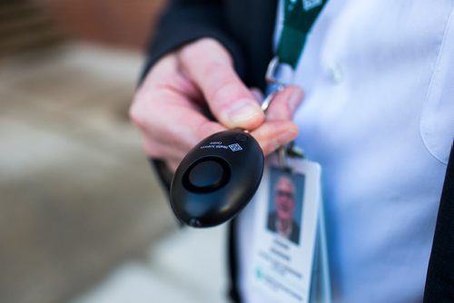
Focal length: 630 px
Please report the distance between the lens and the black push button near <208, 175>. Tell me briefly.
About 12.1 inches.
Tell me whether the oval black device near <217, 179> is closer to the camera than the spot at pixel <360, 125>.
Yes.
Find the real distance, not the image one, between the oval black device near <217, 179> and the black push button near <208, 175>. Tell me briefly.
Roughly 0.2 inches.
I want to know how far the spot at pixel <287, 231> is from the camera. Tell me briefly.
Approximately 15.2 inches.
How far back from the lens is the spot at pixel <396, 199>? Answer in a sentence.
The camera is 13.5 inches from the spot at pixel <396, 199>.
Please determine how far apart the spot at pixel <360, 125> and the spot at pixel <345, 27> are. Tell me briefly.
2.2 inches
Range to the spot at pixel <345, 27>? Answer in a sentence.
I'd say 13.9 inches.
